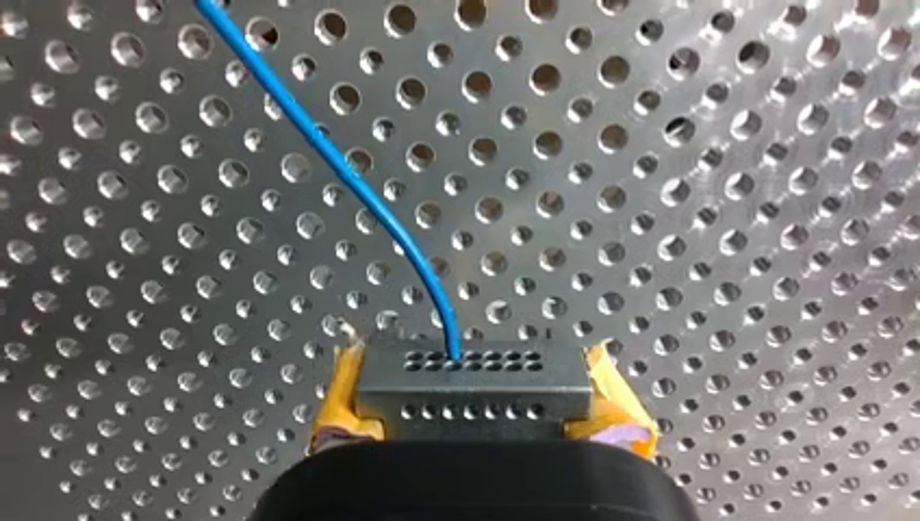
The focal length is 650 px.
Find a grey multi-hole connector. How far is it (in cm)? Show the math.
Position in the image: (502, 396)
Edge pixels: (359, 388), (591, 392)
Apparent size = sqrt((591 - 359)**2 + (392 - 388)**2) = 232 px
Real size ~ 4.3 cm
Depth = focal length * real size / apparent size = 650 * 4.3 / 232 = 12.0 cm
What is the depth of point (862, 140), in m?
0.204
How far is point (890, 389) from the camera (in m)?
0.252
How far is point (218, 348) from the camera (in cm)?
24.5
